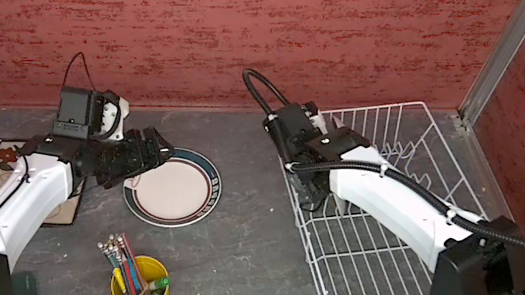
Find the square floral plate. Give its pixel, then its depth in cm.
(67, 212), 102.5 cm
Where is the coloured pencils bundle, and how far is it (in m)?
(121, 256), 0.804 m
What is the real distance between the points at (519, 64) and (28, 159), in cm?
104.0
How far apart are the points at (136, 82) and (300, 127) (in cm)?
57.8
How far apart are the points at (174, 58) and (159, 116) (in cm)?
15.4
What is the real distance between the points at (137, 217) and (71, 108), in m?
0.36
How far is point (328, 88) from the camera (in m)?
1.24
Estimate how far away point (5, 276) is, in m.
0.49
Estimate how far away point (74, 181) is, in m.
0.67
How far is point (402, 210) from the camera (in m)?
0.58
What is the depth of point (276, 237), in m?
1.03
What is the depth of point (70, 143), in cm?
67.9
